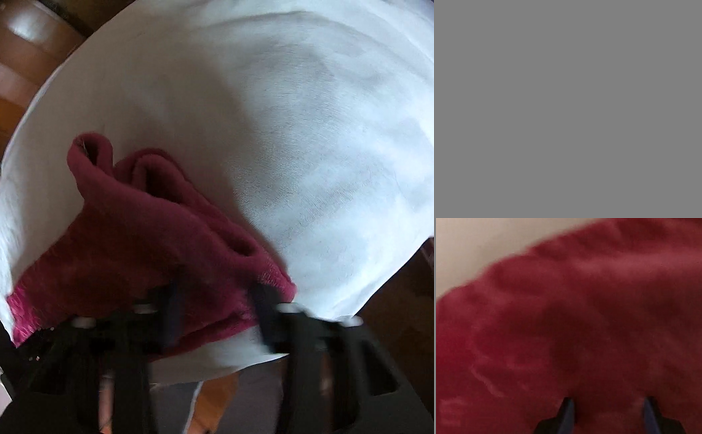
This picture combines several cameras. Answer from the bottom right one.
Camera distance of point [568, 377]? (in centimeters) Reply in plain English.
Its depth is about 12.8 cm.

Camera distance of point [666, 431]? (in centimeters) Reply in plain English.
Its depth is about 7.6 cm.

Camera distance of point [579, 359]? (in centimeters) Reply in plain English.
Its depth is about 12.9 cm.

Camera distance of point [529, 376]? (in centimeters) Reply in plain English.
Its depth is about 13.4 cm.

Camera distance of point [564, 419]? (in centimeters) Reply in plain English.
Its depth is about 9.7 cm.

